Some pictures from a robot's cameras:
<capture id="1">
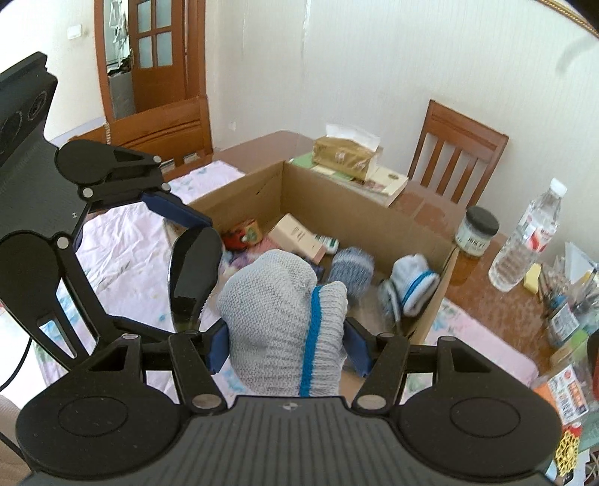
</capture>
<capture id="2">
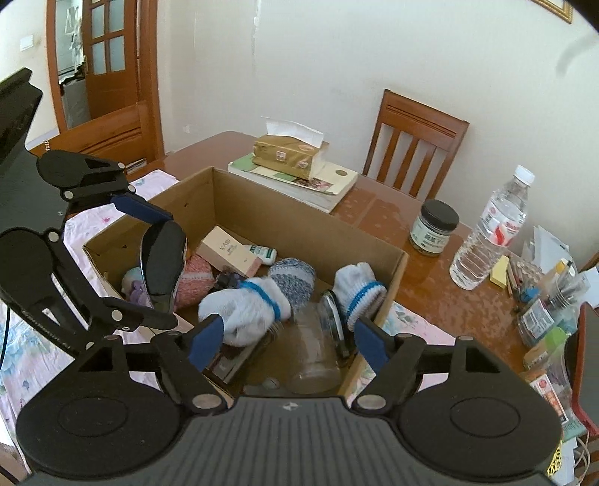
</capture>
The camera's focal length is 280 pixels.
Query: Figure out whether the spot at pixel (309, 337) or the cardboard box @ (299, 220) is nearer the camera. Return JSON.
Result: {"estimate": "spot at pixel (309, 337)"}
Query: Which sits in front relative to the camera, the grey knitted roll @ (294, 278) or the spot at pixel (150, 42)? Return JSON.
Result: {"estimate": "grey knitted roll @ (294, 278)"}
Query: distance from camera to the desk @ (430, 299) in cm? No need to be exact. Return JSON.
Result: {"estimate_cm": 38}
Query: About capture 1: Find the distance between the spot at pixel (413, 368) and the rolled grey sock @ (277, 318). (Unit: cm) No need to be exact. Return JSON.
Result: {"estimate_cm": 6}
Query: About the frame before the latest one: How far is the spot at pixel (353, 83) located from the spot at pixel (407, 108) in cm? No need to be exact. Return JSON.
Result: {"estimate_cm": 30}
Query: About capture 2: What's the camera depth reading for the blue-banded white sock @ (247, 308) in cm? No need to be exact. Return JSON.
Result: {"estimate_cm": 25}
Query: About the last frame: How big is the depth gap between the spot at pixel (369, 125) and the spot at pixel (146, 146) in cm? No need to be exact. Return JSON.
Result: {"estimate_cm": 52}
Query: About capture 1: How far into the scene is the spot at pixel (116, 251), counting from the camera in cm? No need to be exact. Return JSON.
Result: {"estimate_cm": 39}
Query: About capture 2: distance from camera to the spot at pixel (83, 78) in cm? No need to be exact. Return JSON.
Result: {"estimate_cm": 164}
